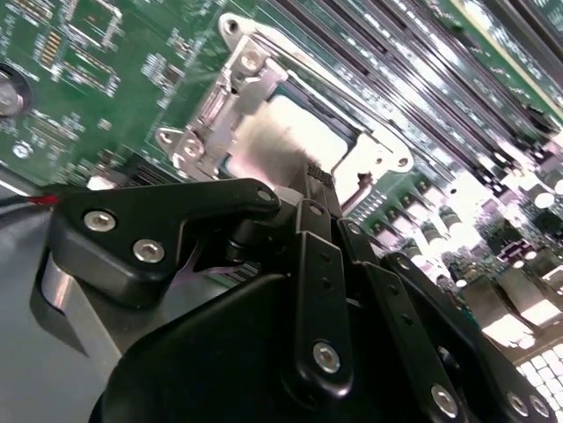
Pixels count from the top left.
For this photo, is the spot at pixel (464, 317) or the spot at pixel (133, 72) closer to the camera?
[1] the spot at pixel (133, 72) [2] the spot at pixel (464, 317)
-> 2
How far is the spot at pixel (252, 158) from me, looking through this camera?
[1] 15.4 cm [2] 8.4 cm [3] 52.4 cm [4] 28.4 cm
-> 1
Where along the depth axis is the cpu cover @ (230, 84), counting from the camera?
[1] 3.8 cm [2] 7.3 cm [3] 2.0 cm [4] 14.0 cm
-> 4
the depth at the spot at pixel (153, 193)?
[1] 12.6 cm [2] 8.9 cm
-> 2
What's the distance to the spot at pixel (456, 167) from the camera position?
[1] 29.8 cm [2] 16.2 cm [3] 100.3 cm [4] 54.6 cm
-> 2
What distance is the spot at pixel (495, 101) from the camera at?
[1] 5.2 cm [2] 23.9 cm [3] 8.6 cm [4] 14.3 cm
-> 4
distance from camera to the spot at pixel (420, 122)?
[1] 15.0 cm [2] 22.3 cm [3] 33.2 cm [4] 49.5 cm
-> 1
